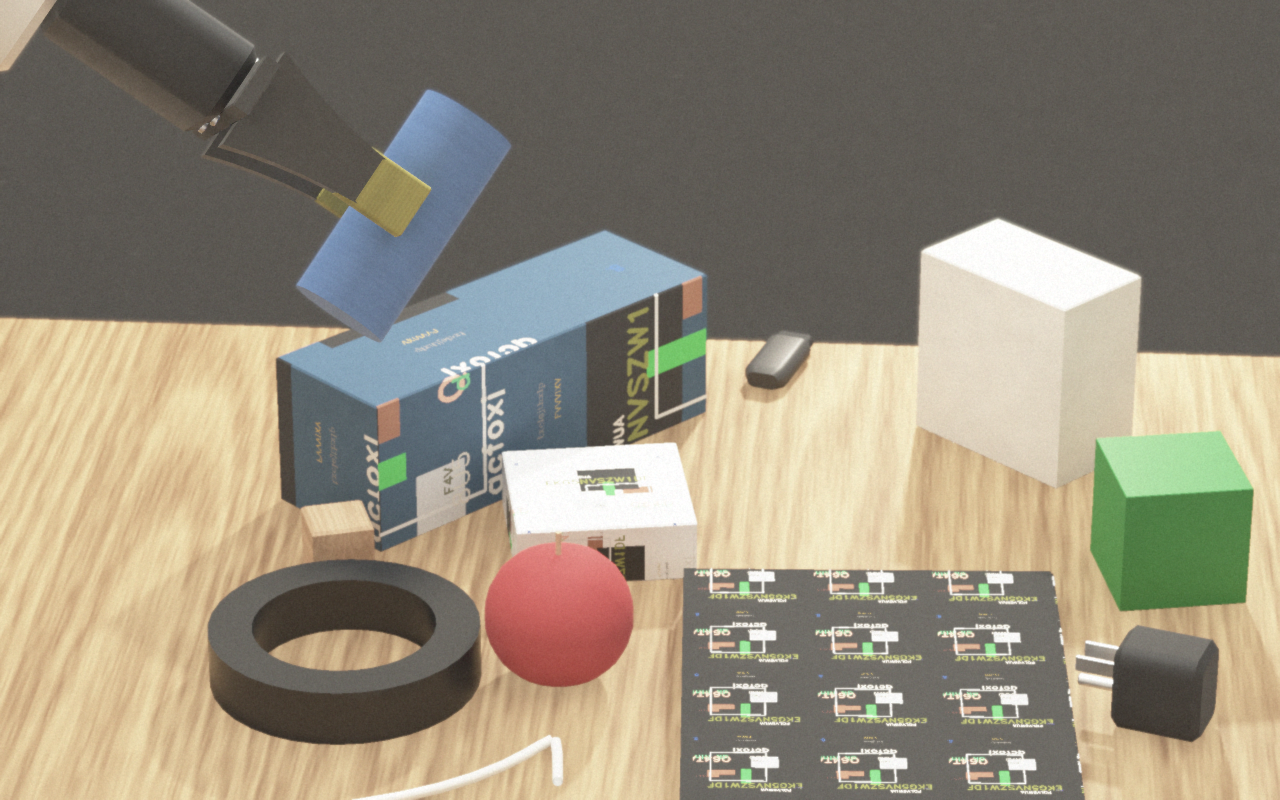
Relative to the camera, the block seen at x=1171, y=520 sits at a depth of 6.0 feet.
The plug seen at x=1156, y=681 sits 5.7 feet from the camera.
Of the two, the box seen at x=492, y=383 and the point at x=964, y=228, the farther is the point at x=964, y=228.
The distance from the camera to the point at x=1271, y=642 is 6.0 feet.
